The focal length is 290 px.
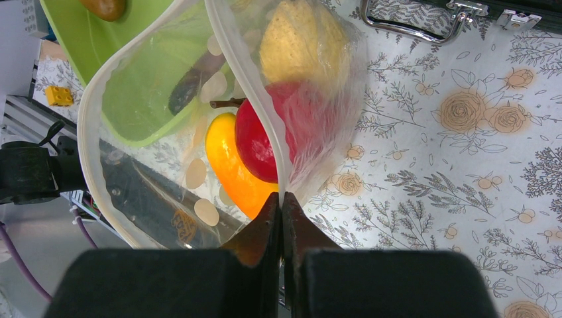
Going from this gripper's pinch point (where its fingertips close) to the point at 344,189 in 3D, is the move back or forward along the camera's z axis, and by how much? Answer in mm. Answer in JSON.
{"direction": "forward", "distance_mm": 198}

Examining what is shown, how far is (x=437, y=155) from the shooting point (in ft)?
1.01

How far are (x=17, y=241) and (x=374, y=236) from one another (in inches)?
30.75

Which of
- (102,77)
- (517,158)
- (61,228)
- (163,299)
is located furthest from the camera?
(61,228)

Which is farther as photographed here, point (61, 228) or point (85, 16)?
point (61, 228)

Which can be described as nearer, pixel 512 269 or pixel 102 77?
pixel 102 77

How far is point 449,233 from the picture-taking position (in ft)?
1.01

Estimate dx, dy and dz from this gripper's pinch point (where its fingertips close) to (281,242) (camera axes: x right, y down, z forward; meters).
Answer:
(0.000, 0.005, -0.066)

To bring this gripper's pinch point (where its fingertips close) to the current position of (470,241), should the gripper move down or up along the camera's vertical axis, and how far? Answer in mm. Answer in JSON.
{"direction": "down", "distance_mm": 65}

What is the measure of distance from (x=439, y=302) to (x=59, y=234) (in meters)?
0.74

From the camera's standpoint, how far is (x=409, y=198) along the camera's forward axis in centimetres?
32.0

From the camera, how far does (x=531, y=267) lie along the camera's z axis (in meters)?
0.28

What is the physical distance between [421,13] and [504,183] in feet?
0.64

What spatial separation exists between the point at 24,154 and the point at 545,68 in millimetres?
632

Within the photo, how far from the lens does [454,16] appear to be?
289 mm

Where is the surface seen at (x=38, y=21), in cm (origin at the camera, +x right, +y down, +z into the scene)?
(-43.5, -25.0, 50.4)

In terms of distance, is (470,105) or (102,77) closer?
(102,77)

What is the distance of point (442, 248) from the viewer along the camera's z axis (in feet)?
1.02

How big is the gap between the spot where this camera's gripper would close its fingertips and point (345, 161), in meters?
0.21

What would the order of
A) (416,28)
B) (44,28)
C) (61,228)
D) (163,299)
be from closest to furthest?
(163,299), (416,28), (44,28), (61,228)

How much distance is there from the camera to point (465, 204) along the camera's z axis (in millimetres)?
299

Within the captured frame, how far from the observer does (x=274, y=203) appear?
0.410 feet

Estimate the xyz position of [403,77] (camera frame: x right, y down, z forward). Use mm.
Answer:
(132, -94, 314)

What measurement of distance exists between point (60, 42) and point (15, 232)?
49.8 centimetres

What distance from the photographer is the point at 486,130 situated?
28.8 cm

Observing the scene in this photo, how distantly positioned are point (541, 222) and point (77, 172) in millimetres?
631

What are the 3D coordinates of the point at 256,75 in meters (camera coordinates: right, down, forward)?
(-0.012, -0.038, 0.125)
